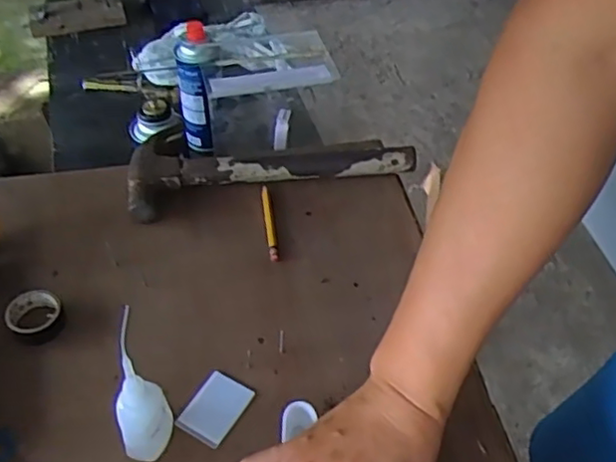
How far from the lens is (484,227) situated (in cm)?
37.2

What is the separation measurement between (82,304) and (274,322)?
0.170 metres

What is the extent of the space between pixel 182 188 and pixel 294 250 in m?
0.134

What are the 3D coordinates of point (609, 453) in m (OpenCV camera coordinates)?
(0.271, 0.200, 0.584)

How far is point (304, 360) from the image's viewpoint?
0.539m

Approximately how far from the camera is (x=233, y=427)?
0.496 meters

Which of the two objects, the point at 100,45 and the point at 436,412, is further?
the point at 100,45

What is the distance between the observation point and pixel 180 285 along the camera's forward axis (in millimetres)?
592

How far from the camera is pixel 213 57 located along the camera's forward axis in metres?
0.889

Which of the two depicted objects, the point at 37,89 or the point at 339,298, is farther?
the point at 37,89

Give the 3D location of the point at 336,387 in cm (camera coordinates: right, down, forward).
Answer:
(2.3, 12.7, 52.4)

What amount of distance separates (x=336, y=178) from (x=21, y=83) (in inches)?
64.22

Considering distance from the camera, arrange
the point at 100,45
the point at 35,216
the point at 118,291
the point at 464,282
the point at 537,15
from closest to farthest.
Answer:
1. the point at 537,15
2. the point at 464,282
3. the point at 118,291
4. the point at 35,216
5. the point at 100,45

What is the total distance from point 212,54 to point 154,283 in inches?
16.14

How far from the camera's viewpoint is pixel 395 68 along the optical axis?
2.243 meters

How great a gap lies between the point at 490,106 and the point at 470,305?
0.117 m

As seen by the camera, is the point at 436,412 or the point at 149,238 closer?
the point at 436,412

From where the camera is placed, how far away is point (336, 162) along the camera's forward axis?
2.208 feet

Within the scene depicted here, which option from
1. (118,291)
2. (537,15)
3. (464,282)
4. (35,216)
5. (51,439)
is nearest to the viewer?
(537,15)

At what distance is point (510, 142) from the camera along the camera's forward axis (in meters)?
0.357

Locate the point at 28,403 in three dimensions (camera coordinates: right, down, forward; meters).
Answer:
(-0.219, 0.136, 0.509)

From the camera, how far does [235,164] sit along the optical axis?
0.662m

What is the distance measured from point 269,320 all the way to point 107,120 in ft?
1.857
